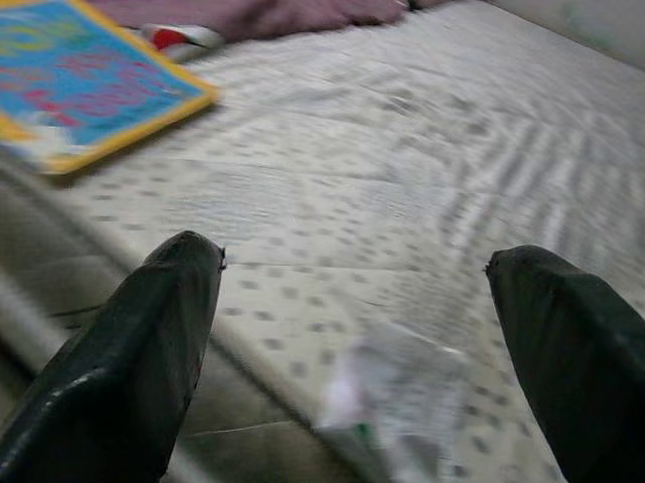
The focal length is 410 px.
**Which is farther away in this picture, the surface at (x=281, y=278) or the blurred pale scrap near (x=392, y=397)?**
The surface at (x=281, y=278)

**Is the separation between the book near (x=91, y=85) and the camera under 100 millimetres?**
No

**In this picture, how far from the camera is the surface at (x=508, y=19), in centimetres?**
Roughly 105.2 centimetres

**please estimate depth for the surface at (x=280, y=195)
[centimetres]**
Roughly 29.4 centimetres

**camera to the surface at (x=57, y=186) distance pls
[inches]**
Roughly 9.8 inches

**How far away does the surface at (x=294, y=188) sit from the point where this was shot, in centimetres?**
Roughly 30.5 centimetres

